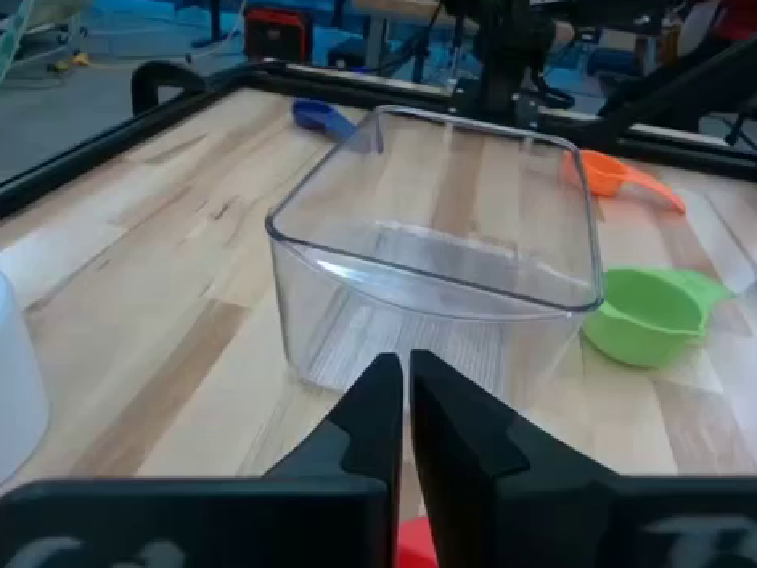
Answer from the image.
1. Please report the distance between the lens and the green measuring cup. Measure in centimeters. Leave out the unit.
31.9
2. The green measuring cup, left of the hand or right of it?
right
